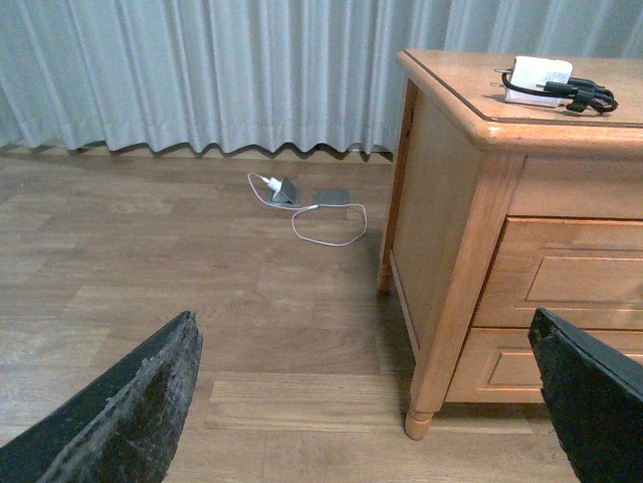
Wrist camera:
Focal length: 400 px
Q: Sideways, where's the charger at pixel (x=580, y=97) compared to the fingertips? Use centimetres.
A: 21.1 cm to the right
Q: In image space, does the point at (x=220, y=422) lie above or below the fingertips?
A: below
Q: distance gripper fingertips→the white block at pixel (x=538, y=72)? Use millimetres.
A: 361 mm
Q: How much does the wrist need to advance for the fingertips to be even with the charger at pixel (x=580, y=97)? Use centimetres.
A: 27.7 cm
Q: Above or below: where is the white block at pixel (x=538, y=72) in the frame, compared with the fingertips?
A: above
